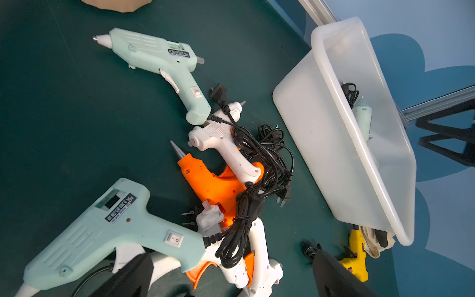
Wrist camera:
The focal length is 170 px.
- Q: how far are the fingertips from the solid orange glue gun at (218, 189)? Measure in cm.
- It's 11.7cm.
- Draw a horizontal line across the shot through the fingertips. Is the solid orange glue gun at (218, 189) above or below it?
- In the shot, the solid orange glue gun at (218, 189) is above the fingertips.
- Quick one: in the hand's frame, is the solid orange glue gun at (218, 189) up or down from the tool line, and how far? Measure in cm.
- Shift 3.7cm down.
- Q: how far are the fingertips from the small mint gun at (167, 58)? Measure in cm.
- It's 21.1cm.
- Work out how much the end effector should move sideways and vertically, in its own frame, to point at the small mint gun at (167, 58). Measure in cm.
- Shift 8.0cm left and 10.0cm up.
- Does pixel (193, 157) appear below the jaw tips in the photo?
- No.
